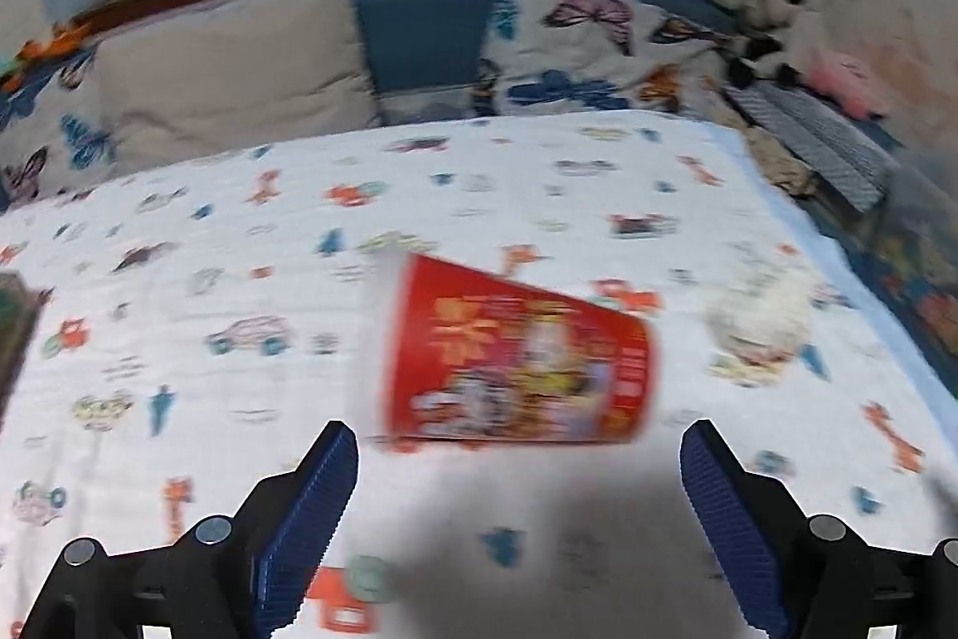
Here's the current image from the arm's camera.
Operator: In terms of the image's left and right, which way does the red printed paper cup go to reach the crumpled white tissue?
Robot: right
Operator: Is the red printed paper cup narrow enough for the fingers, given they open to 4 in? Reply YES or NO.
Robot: YES
